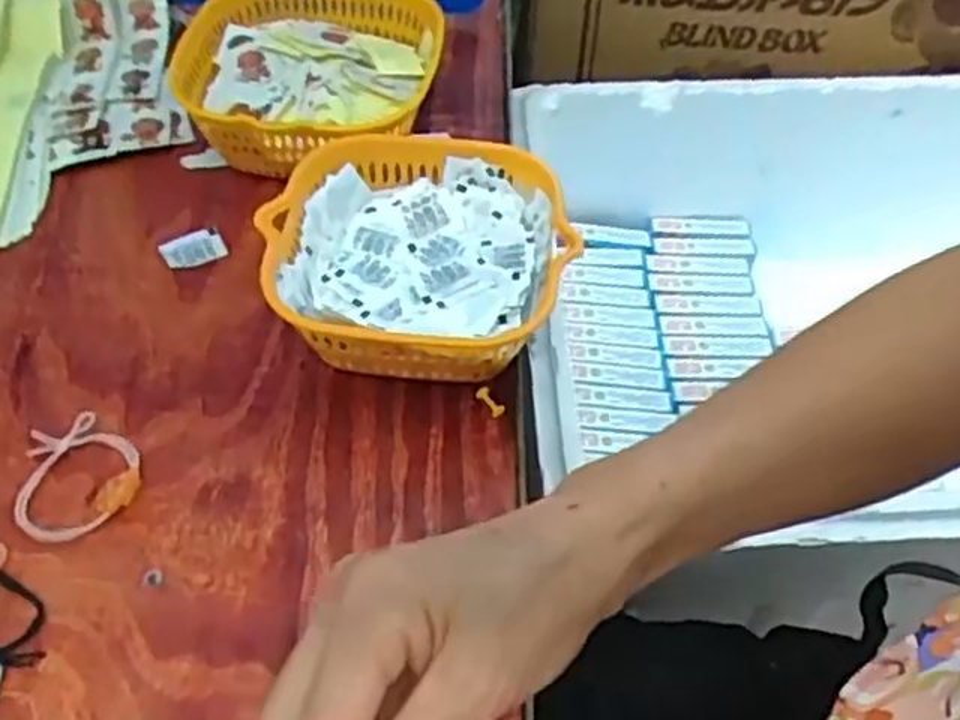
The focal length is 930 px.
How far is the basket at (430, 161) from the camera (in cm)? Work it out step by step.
Edge pixels: (262, 253), (581, 253)
Real span ≈ 15.9 cm
Span in pixels = 581 - 262 = 319 px
Distance = focal length · real span / span in pixels = 930 · 15.9 / 319 = 46.4 cm
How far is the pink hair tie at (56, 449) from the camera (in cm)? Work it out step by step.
Edge pixels: (83, 411), (83, 536)
Real span ≈ 5.6 cm
Span in pixels = 536 - 411 = 125 px
Distance = focal length · real span / span in pixels = 930 · 5.6 / 125 = 41.7 cm
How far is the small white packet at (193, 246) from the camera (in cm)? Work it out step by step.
Edge pixels: (163, 260), (223, 239)
Real span ≈ 3.5 cm
Span in pixels = √((223 - 163)² + (260 - 239)²) = 64 px
Distance = focal length · real span / span in pixels = 930 · 3.5 / 64 = 50.9 cm
